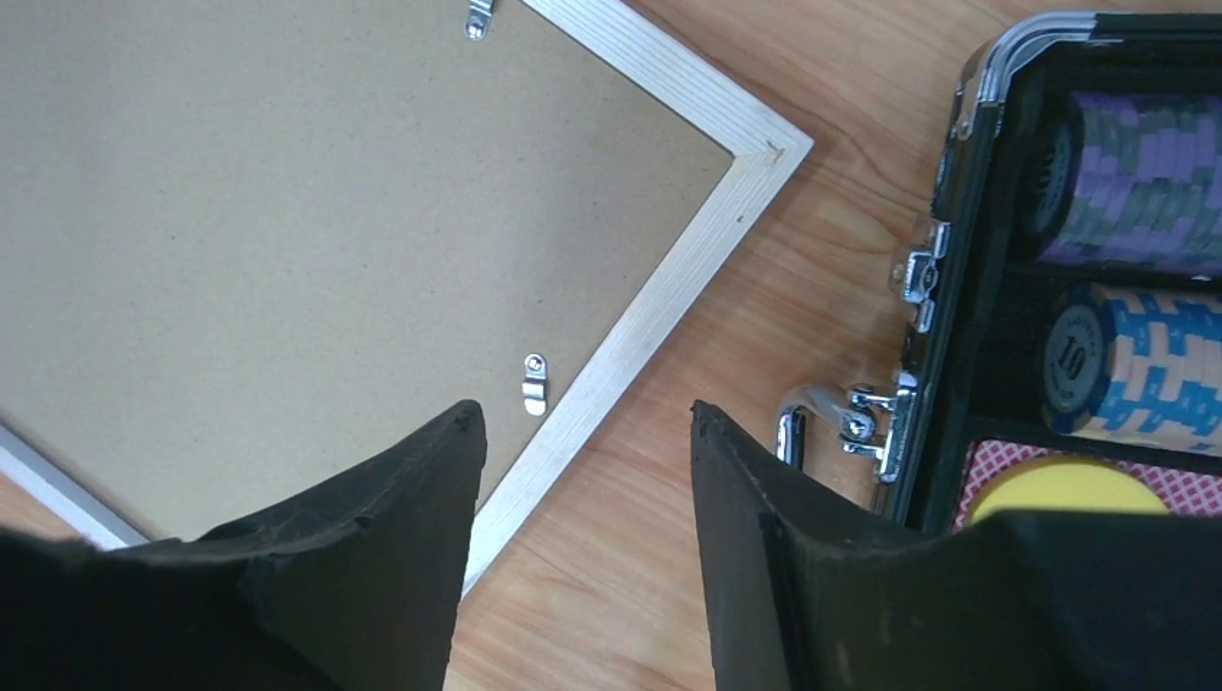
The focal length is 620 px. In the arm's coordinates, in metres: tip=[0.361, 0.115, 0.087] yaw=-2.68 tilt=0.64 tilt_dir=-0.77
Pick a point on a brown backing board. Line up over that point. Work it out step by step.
Brown backing board: at (342, 205)
Where the gripper would land: (636, 341)
Offset right in the picture ≈ -0.110 m
Offset up in the picture ≈ 0.044 m
Picture right, in the arm's axes = (cos(yaw), sin(yaw)) = (cos(-2.68), sin(-2.68)) = (-0.895, -0.445)
Picture up, in the arm's axes = (-sin(yaw), cos(yaw)) = (0.445, -0.895)
Move = offset right × picture right + offset up × picture up = -0.110 × (-0.895, -0.445) + 0.044 × (0.445, -0.895) = (0.118, 0.010) m
Target = tip + move = (0.361, 0.115) + (0.118, 0.010) = (0.479, 0.125) m
Distance to move = √(0.118² + 0.010²) = 0.118 m
Lined up already (within 0.02 m)? 0.118 ≥ 0.02, so no
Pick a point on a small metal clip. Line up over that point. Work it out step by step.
Small metal clip: at (536, 366)
Where the gripper would land: (636, 341)
Offset right in the picture ≈ -0.038 m
Offset up in the picture ≈ -0.013 m
Picture right, in the arm's axes = (cos(yaw), sin(yaw)) = (cos(-2.68), sin(-2.68)) = (-0.895, -0.445)
Picture up, in the arm's axes = (-sin(yaw), cos(yaw)) = (0.445, -0.895)
Move = offset right × picture right + offset up × picture up = -0.038 × (-0.895, -0.445) + (-0.013) × (0.445, -0.895) = (0.028, 0.029) m
Target = tip + move = (0.361, 0.115) + (0.028, 0.029) = (0.389, 0.144) m
Distance to move = √(0.028² + 0.029²) = 0.040 m
Lined up already (within 0.02 m)? 0.040 ≥ 0.02, so no
